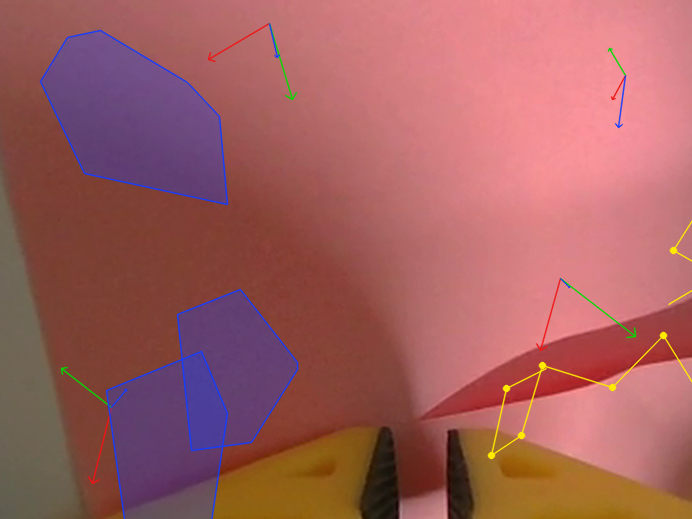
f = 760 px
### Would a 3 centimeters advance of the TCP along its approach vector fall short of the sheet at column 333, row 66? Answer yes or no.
No

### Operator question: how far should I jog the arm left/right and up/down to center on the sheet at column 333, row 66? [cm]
Left by 1.0 centimeters, up by 4.6 centimeters

